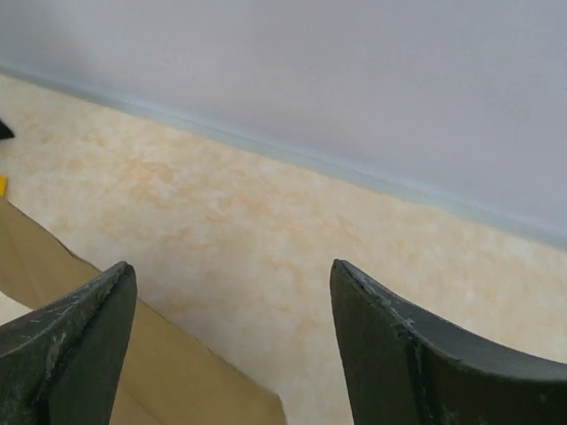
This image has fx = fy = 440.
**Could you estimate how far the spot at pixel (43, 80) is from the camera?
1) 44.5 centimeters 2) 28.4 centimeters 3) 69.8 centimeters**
3

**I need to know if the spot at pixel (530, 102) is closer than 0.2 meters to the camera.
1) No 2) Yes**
1

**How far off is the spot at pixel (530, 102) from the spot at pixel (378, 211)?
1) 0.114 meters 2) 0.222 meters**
2

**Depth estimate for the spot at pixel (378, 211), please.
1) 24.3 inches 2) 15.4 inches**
1

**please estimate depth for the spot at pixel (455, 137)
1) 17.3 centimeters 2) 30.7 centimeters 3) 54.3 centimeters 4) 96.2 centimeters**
3

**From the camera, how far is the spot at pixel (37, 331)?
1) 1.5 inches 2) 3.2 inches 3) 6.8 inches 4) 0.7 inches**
2

